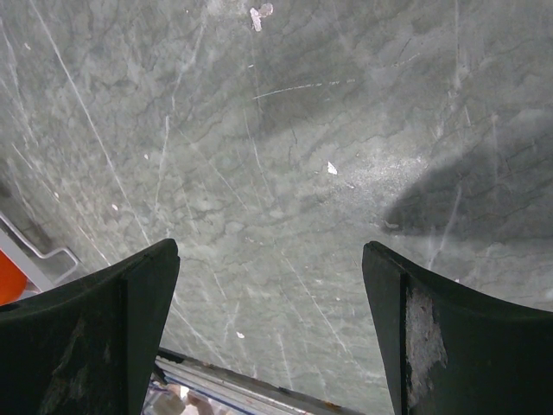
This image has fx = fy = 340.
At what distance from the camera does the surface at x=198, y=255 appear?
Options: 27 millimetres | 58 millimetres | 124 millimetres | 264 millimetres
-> 264 millimetres
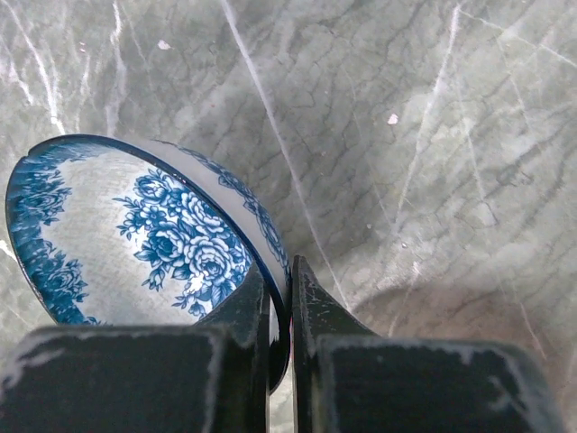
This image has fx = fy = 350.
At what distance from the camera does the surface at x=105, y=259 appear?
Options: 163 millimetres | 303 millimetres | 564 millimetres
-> 163 millimetres
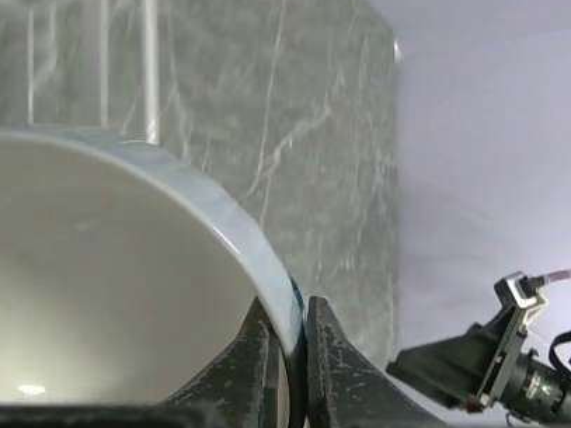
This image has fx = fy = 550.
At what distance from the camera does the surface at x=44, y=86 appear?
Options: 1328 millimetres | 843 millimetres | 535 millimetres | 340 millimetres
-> 340 millimetres
